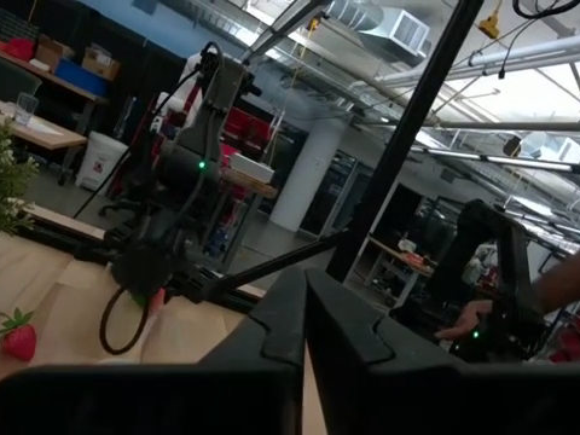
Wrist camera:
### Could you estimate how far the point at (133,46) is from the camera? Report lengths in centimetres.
415.2

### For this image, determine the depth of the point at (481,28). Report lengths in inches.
73.0

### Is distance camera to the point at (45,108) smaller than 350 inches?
Yes

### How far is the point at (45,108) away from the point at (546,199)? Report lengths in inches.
240.2

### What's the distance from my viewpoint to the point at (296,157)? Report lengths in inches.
214.7

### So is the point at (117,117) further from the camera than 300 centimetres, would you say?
Yes

